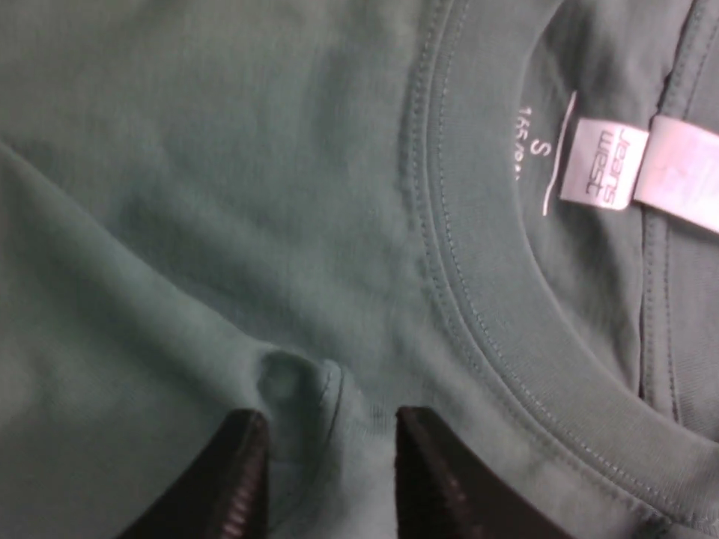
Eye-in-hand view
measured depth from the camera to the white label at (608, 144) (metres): 0.166
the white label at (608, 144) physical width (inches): 0.7
